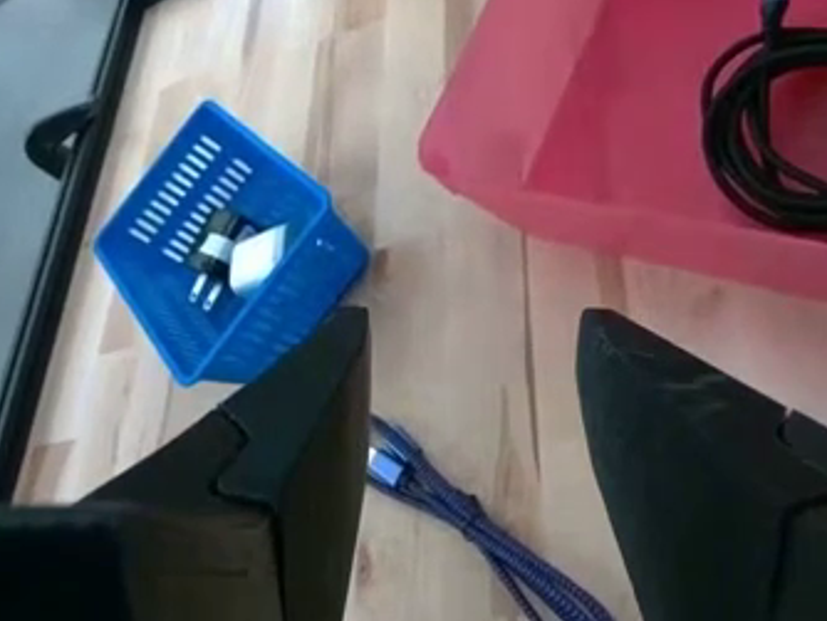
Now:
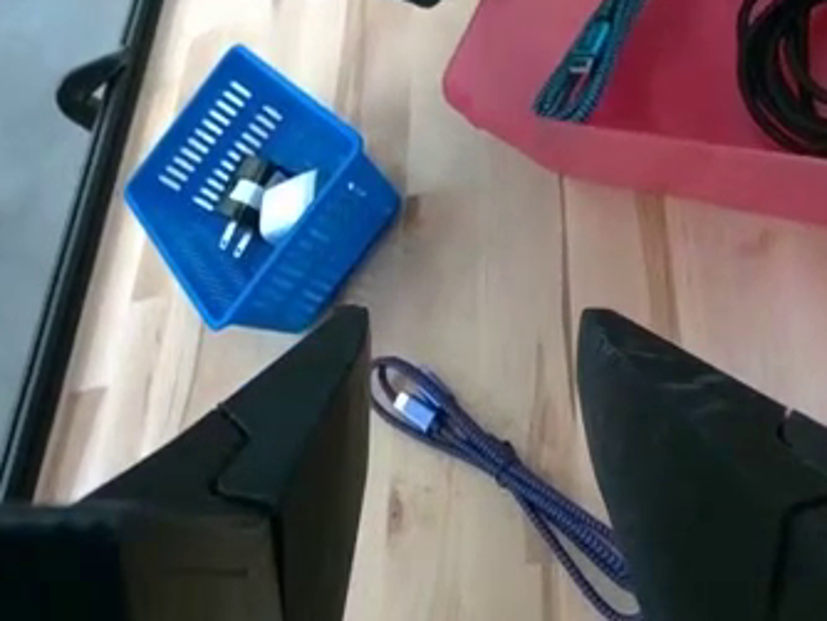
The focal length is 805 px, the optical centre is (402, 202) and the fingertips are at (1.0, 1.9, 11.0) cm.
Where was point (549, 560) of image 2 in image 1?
[514, 613]
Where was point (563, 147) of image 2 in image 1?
[526, 210]
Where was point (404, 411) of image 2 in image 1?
[373, 466]
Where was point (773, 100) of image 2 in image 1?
[737, 169]
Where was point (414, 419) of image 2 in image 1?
[383, 474]
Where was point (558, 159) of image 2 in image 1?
[523, 219]
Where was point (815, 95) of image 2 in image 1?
[777, 165]
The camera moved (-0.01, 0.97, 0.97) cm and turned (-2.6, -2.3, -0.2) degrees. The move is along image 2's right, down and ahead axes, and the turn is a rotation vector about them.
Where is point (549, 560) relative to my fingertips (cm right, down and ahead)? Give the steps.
In image 1: (514, 613)
Lens distortion: small, but the parallax is too slight for a reliable depth
Depth by eye ≈ 29.0 cm
Right of the camera = (x - centre x) × depth / focal length = (549 - 402) × 29.0 / 805 = 5.3 cm
Down from the camera = (y - centre y) × depth / focal length = (560 - 202) × 29.0 / 805 = 12.9 cm
Offset = (right, down, depth) - fingertips = (5.3, 12.9, 29.0) - (1.0, 1.9, 11.0) = (4.3, 11.0, 18.0) cm
Between the fingers? no
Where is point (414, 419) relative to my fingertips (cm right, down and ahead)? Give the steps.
In image 1: (383, 474)
Lens distortion: small, but the parallax is too slight for a reliable depth
Depth by eye ≈ 33.8 cm
Right of the camera = (x - centre x) × depth / focal length = (414 - 402) × 33.8 / 805 = 0.5 cm
Down from the camera = (y - centre y) × depth / focal length = (419 - 202) × 33.8 / 805 = 9.1 cm
Offset = (right, down, depth) - fingertips = (0.5, 9.1, 33.8) - (1.0, 1.9, 11.0) = (-0.5, 7.2, 22.8) cm
Between the fingers? no
